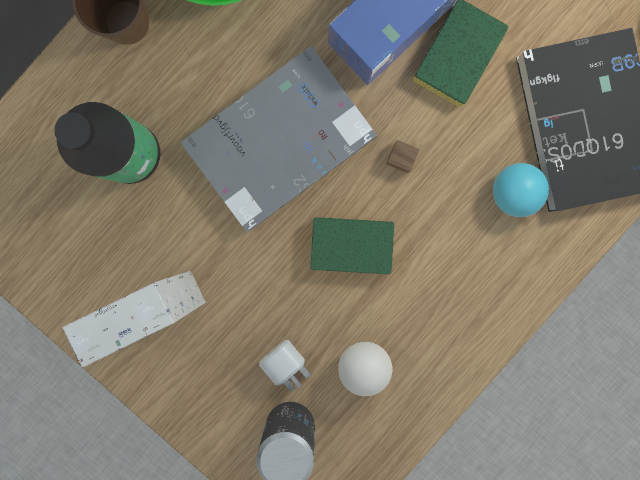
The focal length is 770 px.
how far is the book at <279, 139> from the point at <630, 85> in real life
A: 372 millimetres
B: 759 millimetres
A: 372 millimetres
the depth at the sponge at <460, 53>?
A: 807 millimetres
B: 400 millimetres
A: 807 millimetres
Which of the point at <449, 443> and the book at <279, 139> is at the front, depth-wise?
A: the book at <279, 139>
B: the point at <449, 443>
A: the book at <279, 139>
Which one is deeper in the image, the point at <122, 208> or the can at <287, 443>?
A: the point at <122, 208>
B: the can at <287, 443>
A: the point at <122, 208>
